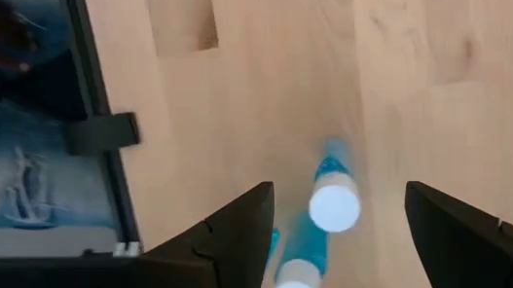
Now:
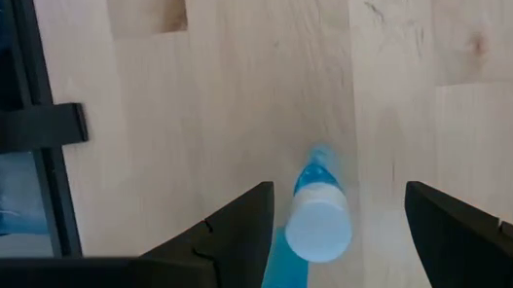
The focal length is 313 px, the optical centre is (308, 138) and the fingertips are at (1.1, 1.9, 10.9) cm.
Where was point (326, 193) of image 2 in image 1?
[340, 180]
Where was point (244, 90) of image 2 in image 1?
[269, 96]
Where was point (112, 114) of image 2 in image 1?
[159, 120]
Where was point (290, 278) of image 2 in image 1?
[312, 247]
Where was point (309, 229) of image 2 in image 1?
[327, 208]
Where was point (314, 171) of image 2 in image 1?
[330, 163]
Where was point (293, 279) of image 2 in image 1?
[315, 247]
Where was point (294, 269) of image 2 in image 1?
[315, 239]
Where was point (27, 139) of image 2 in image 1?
[90, 145]
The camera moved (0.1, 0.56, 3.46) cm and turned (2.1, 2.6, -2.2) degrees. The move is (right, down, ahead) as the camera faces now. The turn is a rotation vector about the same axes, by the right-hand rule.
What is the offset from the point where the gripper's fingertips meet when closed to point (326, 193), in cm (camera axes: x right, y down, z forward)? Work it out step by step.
In image 1: (340, 180)
Lens distortion: small
With the camera's turn undone = (340, 180) rotated by (-2.1, -2.6, 2.2) degrees = (324, 193)
Shift in x = 324 - 326 = -2 px, too small to triangulate
Depth by eye ≈ 11.7 cm
Right of the camera = (x - centre x) · depth / focal length = (326 - 308) · 11.7 / 313 = 0.7 cm
Down from the camera = (y - centre y) · depth / focal length = (193 - 138) · 11.7 / 313 = 2.1 cm
Offset = (right, down, depth) - fingertips = (0.7, 2.1, 11.7) - (1.1, 1.9, 10.9) = (-0.4, 0.2, 0.8) cm
Between the fingers? maybe
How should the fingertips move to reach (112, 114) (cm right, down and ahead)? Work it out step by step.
In image 1: (159, 120)
Lens distortion: small
With the camera's turn undone = (159, 120) rotated by (-2.1, -2.6, 2.2) degrees = (142, 125)
Shift in x = 142 - 112 = 30 px
Pixels from centre = 142 - 308 = -166 px
Depth = (focal length · move right - pixels from centre · move ahead) / shift = (313 · 0.1 - (-166) · 3.46) / 30 = (31.3 - (-574.36)) / 30 = 605.66 / 30 = 20.2 cm
Right of the camera ≈ -12.8 cm
Down from the camera ≈ -1.6 cm
Offset = (right, down, depth) - fingertips = (-12.8, -1.6, 20.2) - (1.1, 1.9, 10.9) = (-13.9, -3.5, 9.3) cm
Between the fingers? no
